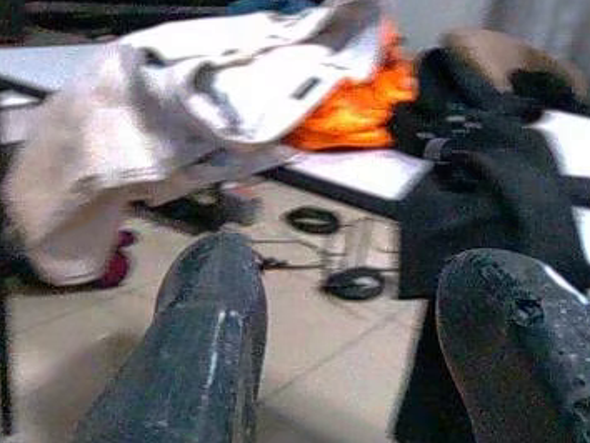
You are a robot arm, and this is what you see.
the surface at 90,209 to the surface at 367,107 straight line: 35.1 cm.
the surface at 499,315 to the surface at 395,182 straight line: 63.7 cm.
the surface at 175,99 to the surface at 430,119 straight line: 30.0 cm.
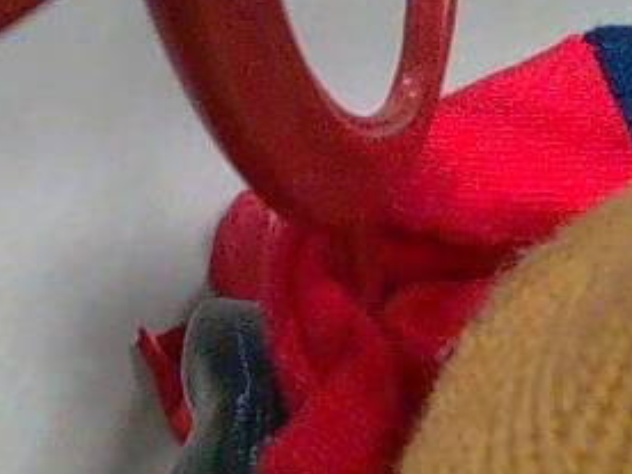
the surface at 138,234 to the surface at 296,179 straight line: 56.0 cm.
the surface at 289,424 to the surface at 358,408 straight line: 0.6 cm.
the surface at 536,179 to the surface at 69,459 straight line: 57.2 cm.
